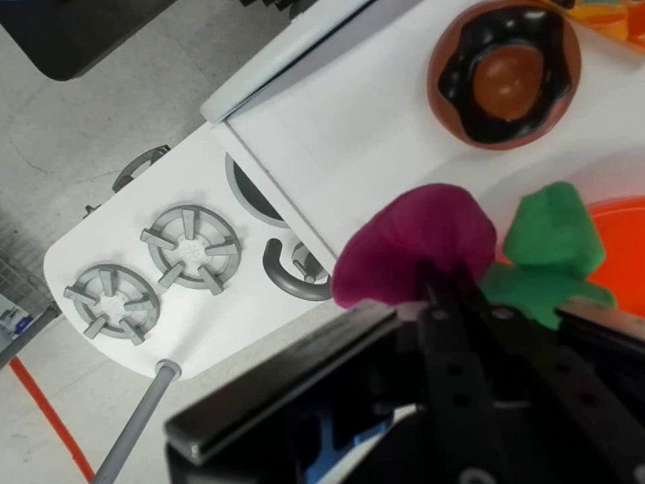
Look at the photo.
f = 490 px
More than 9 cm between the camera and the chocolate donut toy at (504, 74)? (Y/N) Y
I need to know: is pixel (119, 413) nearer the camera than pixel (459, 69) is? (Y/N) N
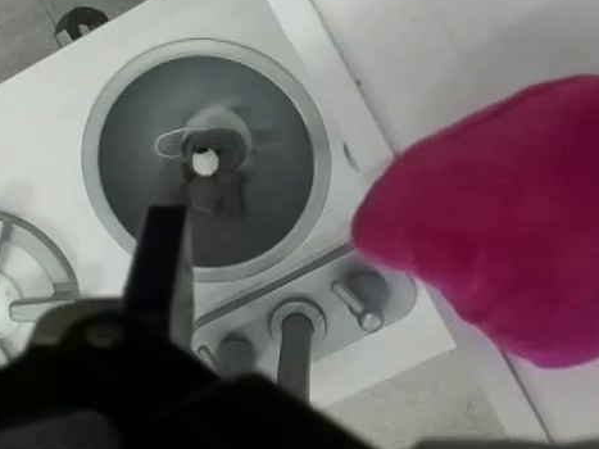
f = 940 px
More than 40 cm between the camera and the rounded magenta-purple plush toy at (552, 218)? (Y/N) N
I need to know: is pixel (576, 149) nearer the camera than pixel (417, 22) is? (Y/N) Y
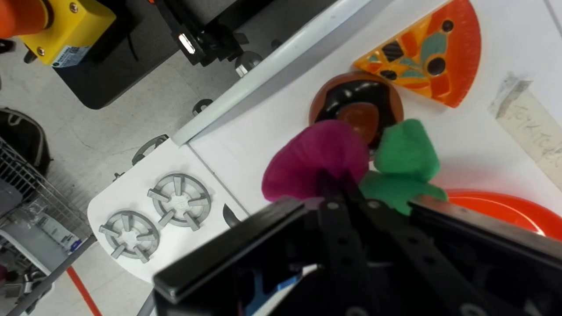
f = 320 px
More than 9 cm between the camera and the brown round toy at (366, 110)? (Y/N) Y
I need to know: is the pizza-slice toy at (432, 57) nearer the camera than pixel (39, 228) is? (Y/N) Y
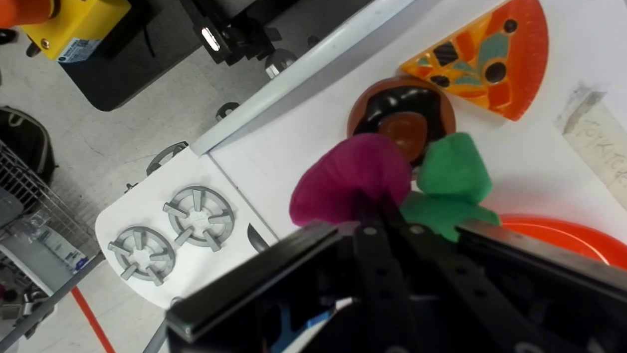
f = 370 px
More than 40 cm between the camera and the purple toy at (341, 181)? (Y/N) N
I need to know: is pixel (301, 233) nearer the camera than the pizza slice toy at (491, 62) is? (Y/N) Y
